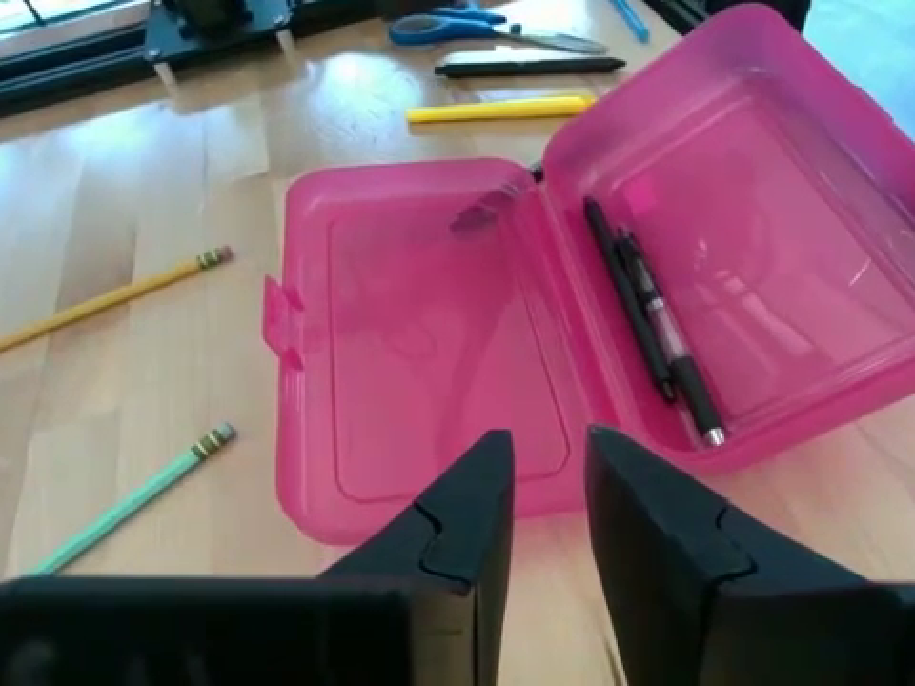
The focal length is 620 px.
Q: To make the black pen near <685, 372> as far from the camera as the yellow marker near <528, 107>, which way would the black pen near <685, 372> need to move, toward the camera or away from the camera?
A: away from the camera
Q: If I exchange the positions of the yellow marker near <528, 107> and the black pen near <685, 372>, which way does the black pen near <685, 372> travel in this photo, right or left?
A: left
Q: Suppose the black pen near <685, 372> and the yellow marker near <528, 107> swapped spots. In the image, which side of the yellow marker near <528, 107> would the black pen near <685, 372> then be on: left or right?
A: left
